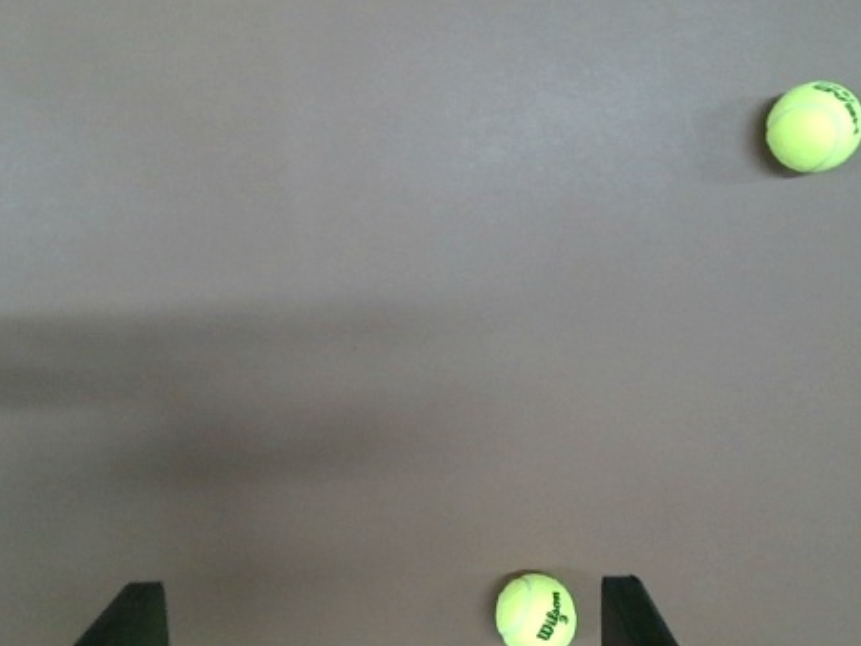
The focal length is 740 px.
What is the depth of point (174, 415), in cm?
64.5
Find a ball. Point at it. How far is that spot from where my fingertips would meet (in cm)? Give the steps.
Where the fingertips would meet: at (385, 589), depth ~ 16.4 cm
Ball: at (818, 121), depth ~ 54.0 cm
Ahead = object depth - fingertip depth = 54.0 - 16.4 = 37.6 cm
Right of the fingertips ~ 29.3 cm
Down from the fingertips ~ -20.6 cm
Straight-line distance = sqrt(ahead**2 + right**2 + down**2) = sqrt(37.6**2 + 29.3**2 + (-20.6)**2) = 51.9 cm
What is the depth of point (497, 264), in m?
0.62
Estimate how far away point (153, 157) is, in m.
0.61
